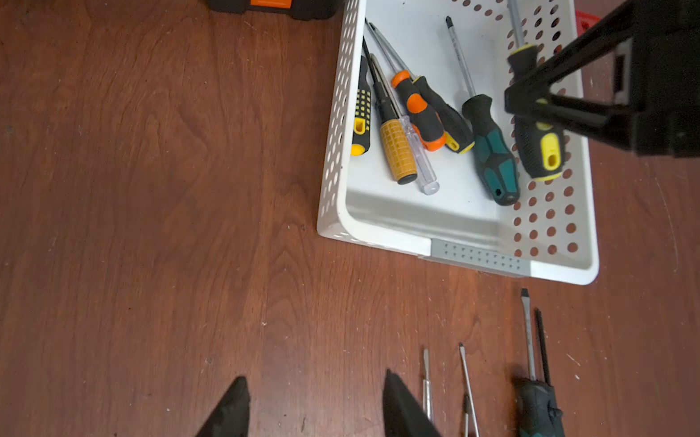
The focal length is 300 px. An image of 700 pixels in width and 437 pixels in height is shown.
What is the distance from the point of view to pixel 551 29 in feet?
1.05

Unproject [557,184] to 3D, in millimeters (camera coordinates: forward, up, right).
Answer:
(283, 28, 180)

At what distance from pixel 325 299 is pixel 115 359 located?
15.3cm

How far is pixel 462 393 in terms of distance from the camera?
0.917ft

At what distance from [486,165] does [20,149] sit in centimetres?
39.0

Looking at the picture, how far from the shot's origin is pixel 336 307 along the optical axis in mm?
253

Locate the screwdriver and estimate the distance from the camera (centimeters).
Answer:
(538, 148), 24.9 centimeters

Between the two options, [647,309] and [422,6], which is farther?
[647,309]

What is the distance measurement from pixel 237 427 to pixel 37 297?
20.8 centimetres

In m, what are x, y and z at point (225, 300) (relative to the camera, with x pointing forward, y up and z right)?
(0.222, -0.059, -0.096)

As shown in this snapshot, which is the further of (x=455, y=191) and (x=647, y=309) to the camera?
(x=647, y=309)

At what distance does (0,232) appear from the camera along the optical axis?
178 millimetres

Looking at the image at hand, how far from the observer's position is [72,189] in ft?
0.65

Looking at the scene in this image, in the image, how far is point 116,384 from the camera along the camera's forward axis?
0.618 ft

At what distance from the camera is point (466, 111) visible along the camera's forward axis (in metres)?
0.33

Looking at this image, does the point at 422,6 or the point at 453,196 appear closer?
the point at 453,196

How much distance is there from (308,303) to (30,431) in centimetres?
19.0

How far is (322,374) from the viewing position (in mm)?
239
